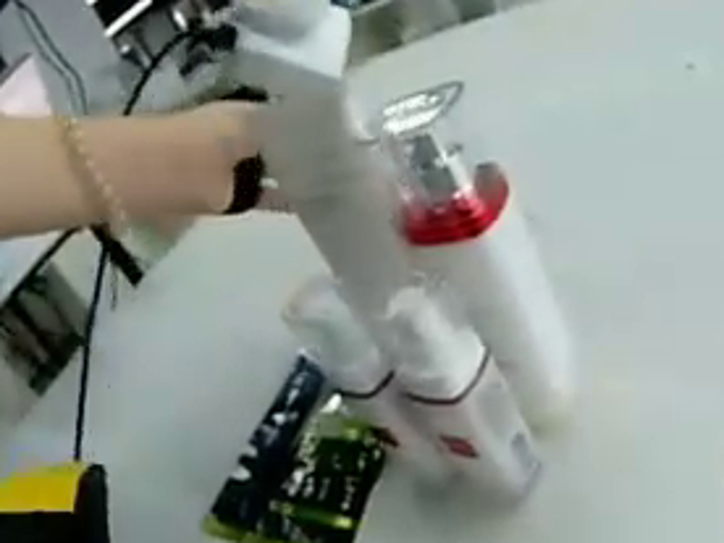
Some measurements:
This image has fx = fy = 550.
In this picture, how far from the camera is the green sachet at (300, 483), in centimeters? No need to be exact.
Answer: 31 centimeters
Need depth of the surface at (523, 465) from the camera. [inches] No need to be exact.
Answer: 9 inches
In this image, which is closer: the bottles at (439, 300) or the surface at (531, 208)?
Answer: The bottles at (439, 300)
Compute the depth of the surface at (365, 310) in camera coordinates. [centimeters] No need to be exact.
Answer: 22 centimeters
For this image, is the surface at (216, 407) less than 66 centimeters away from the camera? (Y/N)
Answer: Y
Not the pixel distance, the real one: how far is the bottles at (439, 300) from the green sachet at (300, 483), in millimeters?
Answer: 176 millimeters
